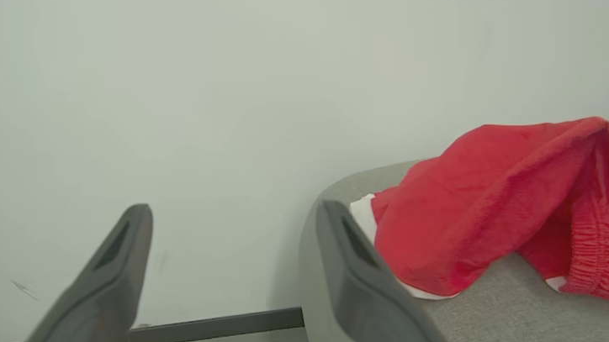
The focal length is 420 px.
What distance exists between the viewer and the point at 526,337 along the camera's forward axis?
0.294 metres

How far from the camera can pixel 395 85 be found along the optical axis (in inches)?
24.11

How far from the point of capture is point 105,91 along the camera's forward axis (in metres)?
0.539

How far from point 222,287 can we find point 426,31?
1.629ft

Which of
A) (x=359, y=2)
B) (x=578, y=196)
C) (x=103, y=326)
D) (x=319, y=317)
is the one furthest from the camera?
(x=359, y=2)

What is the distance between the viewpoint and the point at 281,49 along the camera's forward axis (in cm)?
56.4

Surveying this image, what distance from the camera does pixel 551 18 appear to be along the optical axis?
2.014 ft

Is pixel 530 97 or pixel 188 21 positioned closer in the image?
pixel 188 21

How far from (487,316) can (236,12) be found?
1.408 feet

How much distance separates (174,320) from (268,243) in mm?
239

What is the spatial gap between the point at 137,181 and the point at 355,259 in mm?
577

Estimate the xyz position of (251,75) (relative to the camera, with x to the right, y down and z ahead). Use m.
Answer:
(-0.071, -0.129, 0.569)

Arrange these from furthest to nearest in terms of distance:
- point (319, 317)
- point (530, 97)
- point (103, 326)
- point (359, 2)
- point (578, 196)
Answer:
point (530, 97) > point (359, 2) > point (319, 317) > point (578, 196) > point (103, 326)

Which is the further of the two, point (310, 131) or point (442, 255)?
point (310, 131)

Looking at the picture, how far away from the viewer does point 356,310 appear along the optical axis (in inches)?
3.32

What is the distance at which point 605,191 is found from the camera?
0.294m

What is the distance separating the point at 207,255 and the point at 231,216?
0.286ft

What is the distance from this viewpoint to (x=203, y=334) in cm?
74.6

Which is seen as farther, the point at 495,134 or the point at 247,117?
the point at 247,117

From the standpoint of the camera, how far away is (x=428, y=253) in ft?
1.043

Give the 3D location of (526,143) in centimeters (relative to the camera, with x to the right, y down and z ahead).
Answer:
(15.0, -1.8, 32.6)

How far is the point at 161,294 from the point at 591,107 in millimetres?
714

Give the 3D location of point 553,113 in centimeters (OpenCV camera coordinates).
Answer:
(34.2, -8.0, 67.1)
